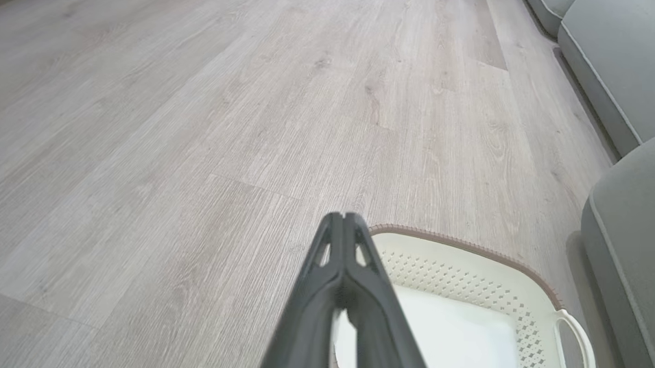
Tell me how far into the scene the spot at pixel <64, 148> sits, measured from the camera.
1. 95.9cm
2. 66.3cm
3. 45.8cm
2.
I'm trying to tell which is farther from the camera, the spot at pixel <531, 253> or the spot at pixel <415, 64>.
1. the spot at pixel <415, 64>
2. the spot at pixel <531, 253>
1.
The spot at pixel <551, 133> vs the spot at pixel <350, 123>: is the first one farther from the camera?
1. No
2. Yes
2.
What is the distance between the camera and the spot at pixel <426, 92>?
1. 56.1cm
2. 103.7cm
2.
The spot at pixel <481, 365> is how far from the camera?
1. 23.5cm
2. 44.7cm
2.
